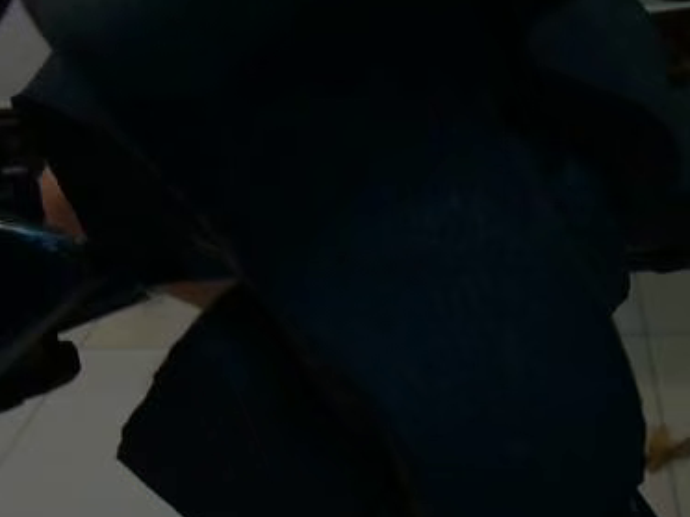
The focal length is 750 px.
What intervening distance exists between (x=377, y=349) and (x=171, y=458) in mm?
30

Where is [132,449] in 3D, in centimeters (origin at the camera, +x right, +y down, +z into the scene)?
(-2.2, 2.0, 8.0)

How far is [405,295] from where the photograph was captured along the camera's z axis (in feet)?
0.200

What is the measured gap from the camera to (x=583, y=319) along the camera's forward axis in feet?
0.201

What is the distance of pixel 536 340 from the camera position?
60 millimetres

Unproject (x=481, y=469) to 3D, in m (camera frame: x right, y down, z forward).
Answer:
(0.011, 0.017, 0.059)

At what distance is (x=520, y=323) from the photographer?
6.0 centimetres

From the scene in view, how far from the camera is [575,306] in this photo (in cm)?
6.1

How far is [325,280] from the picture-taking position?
0.203ft

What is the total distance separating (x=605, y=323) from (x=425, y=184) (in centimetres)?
1.9

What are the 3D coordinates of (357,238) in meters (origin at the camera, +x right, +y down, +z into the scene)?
(0.001, -0.002, 0.061)

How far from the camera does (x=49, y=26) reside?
0.059m

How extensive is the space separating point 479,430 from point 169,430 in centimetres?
3.4

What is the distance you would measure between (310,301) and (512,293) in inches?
0.65

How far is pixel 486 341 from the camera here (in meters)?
0.060

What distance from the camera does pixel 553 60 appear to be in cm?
6.7
